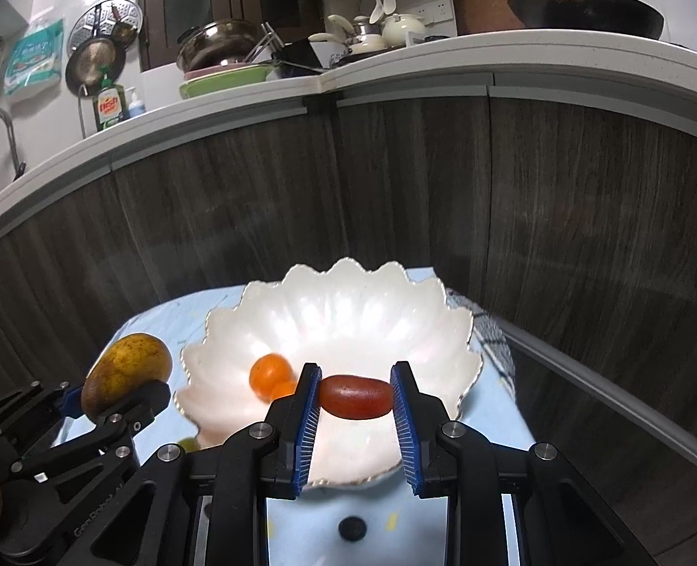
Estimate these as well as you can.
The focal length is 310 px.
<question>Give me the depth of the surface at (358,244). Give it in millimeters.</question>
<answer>Maybe 712 millimeters.</answer>
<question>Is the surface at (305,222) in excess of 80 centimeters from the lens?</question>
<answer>no</answer>
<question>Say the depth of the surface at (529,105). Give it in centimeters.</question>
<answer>Approximately 25.7 centimeters.</answer>
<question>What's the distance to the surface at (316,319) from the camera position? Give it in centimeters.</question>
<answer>Maybe 38.8 centimeters.</answer>
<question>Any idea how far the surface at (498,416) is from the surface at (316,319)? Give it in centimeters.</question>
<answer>Roughly 24.2 centimeters.</answer>
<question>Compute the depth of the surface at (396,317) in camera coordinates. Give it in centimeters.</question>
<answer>35.6 centimeters from the camera.</answer>
